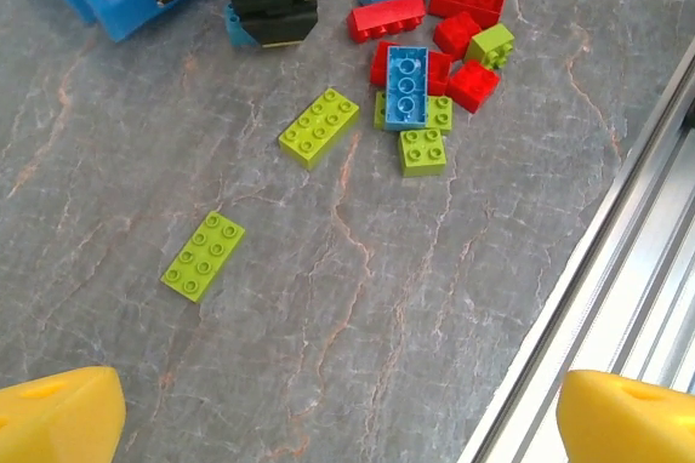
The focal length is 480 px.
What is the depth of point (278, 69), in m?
0.426
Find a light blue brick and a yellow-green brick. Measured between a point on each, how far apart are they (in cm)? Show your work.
Light blue brick: at (406, 61), depth ≈ 37.7 cm
Yellow-green brick: at (490, 47), depth ≈ 39.4 cm
Offset in the image plane ≈ 7.4 cm
Depth offset = 39.4 - 37.7 = 1.7 cm
Total distance = √(offset in the image plane² + depth offset²) = √(7.4² + 1.7²) = 7.6 cm
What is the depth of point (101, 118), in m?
0.407
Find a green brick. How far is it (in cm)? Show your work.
Position in the image: (208, 251)
Opposite edges: (178, 292), (228, 219)
Span in the image = √((228 - 178)² + (292 - 219)²) = 88 px
True span ≈ 6.4 cm
Depth = focal length · true span / span in the image = 480 · 6.4 / 88 = 34.9 cm
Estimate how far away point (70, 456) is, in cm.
7.7
